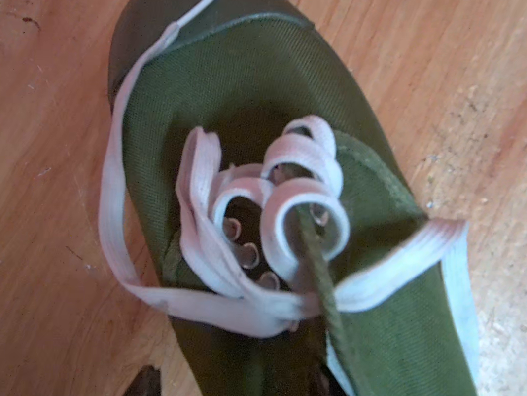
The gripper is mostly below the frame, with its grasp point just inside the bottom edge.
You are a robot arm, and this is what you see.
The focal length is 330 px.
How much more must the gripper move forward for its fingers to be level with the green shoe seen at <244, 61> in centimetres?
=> Roughly 6.3 cm ahead of the tips.
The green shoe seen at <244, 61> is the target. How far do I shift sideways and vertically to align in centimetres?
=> Move the gripper 0.4 cm right and 7.4 cm up.
